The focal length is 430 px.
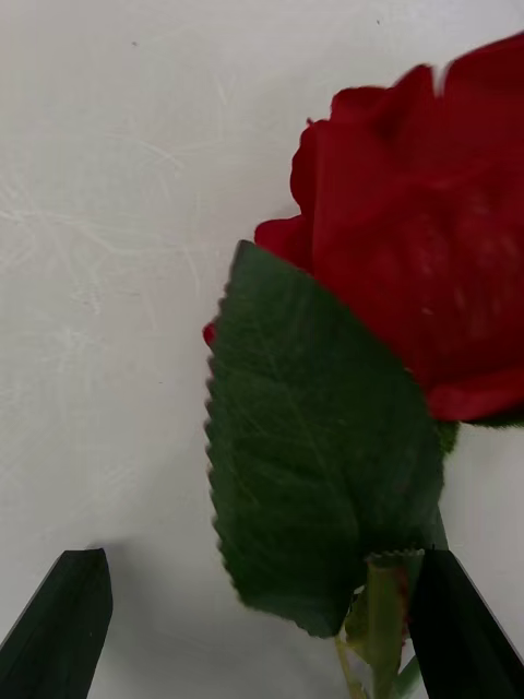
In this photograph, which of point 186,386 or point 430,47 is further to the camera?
point 430,47

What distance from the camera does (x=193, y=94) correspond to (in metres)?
0.120

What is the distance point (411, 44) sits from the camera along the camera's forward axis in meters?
0.134

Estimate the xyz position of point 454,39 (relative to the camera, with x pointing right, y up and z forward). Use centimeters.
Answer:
(6.3, 10.1, 13.7)

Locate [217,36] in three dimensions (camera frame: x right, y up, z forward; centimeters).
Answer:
(-1.2, 9.0, 12.2)

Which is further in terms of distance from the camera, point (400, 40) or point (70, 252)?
point (400, 40)

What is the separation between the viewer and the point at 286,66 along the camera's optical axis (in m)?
0.125

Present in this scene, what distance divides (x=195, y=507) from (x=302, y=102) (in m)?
0.120

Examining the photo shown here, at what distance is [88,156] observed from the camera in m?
0.114

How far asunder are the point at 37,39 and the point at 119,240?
0.190 feet

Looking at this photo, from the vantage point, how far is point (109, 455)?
110 mm

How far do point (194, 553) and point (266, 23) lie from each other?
0.152 meters

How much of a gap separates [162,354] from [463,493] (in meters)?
0.097

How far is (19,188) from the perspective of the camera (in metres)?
0.110

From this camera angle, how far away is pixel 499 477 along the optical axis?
13.0 centimetres

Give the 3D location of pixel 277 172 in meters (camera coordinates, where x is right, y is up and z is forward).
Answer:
(0.005, 0.051, 0.123)

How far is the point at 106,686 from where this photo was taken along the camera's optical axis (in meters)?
0.107

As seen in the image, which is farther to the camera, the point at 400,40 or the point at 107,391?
the point at 400,40

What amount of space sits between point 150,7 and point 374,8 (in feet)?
0.225

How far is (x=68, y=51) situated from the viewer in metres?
0.114

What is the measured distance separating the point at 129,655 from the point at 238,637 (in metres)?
0.028
